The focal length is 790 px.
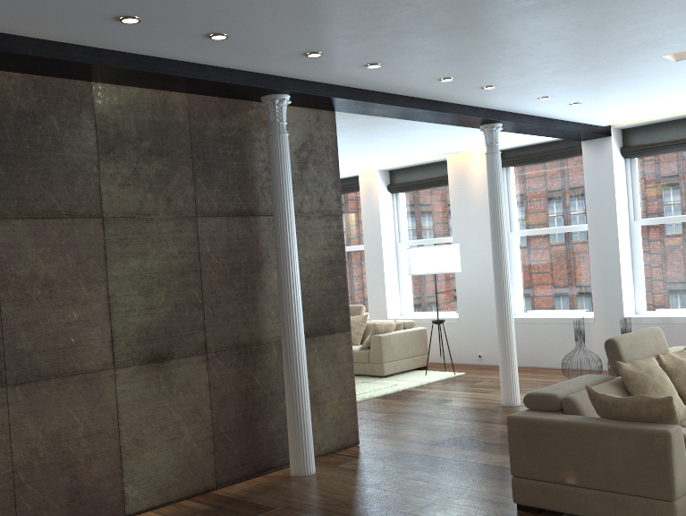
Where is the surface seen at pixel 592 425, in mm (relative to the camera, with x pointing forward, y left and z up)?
(4448, -1401, -942)

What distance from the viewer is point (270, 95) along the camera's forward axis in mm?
5997

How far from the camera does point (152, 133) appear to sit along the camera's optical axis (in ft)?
18.2

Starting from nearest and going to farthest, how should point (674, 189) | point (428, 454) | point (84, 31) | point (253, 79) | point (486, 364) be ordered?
point (84, 31), point (253, 79), point (428, 454), point (674, 189), point (486, 364)

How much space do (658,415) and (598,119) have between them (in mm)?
5454

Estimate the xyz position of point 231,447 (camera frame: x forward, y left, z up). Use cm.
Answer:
(589, 83, -141)

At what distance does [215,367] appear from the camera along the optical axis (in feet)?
19.1

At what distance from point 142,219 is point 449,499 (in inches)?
110

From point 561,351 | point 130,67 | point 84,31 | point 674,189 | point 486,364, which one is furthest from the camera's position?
point 486,364

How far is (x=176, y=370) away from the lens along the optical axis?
5589 millimetres

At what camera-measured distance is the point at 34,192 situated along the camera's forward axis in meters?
4.92

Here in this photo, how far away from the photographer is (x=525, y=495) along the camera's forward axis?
4.76 m

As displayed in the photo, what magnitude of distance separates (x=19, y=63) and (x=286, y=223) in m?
2.19

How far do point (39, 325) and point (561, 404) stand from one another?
324 cm

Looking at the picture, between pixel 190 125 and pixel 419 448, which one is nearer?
pixel 190 125

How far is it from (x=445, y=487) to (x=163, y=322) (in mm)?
2264

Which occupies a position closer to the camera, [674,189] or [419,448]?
[419,448]

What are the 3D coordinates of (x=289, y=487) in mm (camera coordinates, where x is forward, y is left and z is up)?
(5700, 387, -1657)

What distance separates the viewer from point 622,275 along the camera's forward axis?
32.0ft

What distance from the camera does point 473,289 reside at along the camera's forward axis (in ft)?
36.9

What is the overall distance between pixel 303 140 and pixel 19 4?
2.94 meters

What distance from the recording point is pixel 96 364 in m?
5.15

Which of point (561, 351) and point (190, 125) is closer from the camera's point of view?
point (190, 125)
